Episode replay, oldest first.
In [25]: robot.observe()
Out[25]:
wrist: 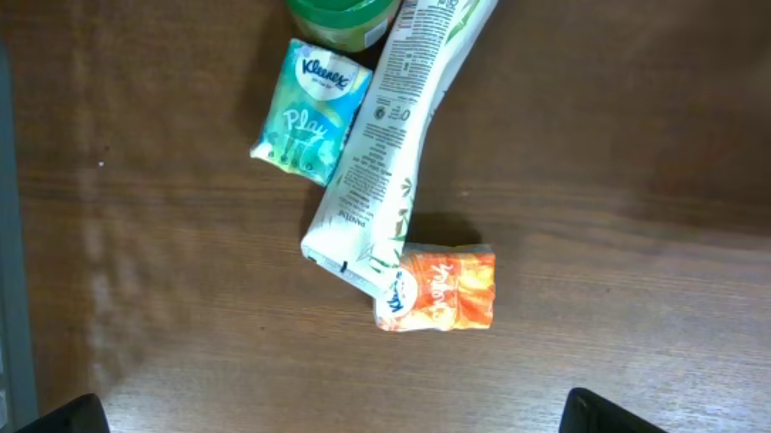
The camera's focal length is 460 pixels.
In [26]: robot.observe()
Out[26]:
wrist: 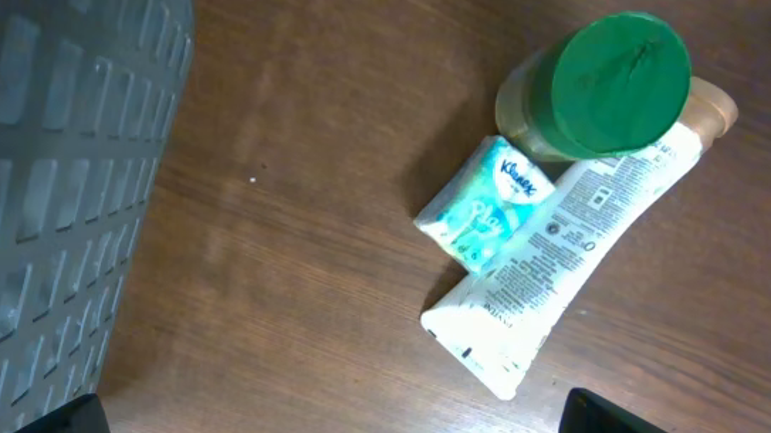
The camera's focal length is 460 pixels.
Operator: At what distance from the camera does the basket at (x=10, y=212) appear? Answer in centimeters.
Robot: about 13.1 centimetres
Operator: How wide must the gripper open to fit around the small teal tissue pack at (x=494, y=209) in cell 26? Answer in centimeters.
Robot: about 4.9 centimetres
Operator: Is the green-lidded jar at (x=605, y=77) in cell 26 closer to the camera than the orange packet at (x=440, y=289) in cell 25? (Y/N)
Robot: Y
